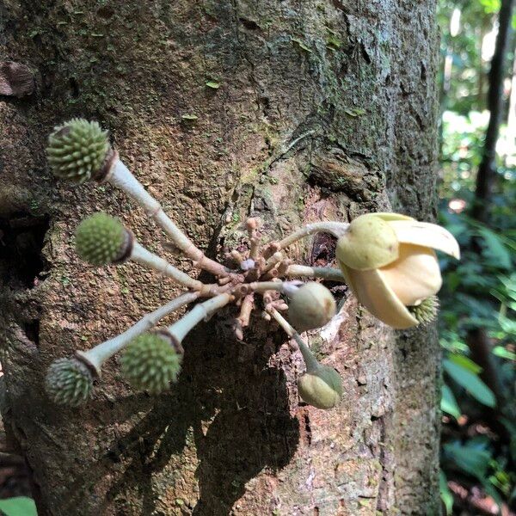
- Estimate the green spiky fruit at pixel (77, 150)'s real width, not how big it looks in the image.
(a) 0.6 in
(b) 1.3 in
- (a) 0.6 in
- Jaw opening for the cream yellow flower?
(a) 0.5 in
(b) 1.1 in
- (b) 1.1 in
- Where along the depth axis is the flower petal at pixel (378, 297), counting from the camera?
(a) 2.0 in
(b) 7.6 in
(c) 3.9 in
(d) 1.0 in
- (b) 7.6 in
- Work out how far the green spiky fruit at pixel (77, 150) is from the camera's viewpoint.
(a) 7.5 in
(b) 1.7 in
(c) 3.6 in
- (a) 7.5 in
